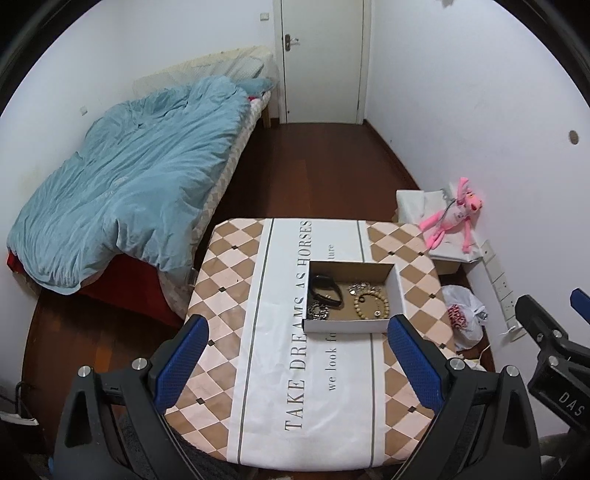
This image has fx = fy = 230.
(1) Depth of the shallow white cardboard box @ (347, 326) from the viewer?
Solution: 36.4 centimeters
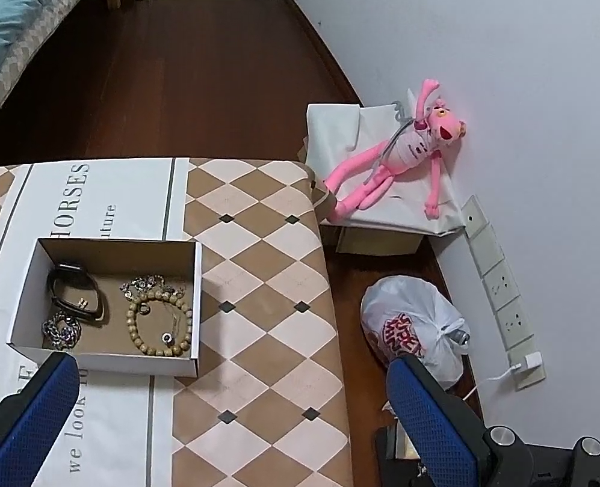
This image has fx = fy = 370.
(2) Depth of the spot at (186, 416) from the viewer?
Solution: 31.7 centimeters
